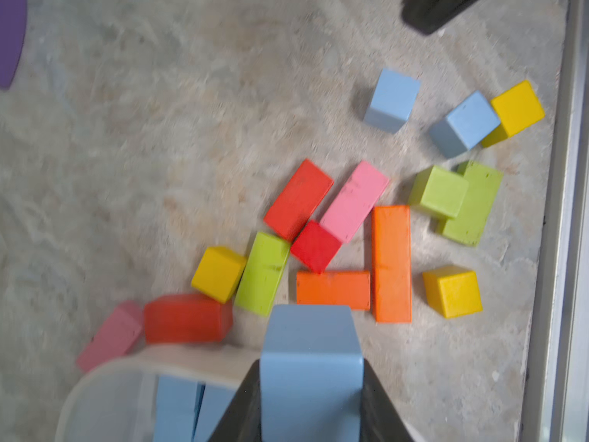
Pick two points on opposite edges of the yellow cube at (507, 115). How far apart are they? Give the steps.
Real span ≈ 2.9 cm
Edge pixels: (496, 97), (517, 133)
Apparent span = √((517 - 496)² + (133 - 97)²) = 42 px
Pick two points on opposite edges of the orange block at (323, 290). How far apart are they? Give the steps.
Real span ≈ 5.8 cm
Edge pixels: (296, 290), (370, 290)
Apparent span = 370 - 296 = 74 px
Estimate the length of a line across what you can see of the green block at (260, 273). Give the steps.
Real span ≈ 2.9 cm
Edge pixels: (245, 268), (280, 280)
Apparent span = √((280 - 245)² + (280 - 268)²) = 37 px
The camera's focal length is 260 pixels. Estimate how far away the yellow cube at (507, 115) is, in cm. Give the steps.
Distance = focal length · real span / apparent span = 260 · 2.9 / 42 = 18.0 cm
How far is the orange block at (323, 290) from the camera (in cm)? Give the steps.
Distance = focal length · real span / apparent span = 260 · 5.8 / 74 = 20.4 cm
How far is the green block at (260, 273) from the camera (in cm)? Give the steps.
Distance = focal length · real span / apparent span = 260 · 2.9 / 37 = 20.4 cm
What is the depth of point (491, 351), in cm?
22.0
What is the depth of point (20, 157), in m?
0.220
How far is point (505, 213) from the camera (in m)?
0.219
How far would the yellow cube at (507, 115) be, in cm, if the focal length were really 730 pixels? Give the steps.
Distance = focal length · real span / apparent span = 730 · 2.9 / 42 = 50.4 cm
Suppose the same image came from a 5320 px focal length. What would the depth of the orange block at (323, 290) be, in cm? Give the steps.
Distance = focal length · real span / apparent span = 5320 · 5.8 / 74 = 417.0 cm
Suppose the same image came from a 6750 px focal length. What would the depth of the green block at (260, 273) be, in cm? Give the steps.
Distance = focal length · real span / apparent span = 6750 · 2.9 / 37 = 529.1 cm
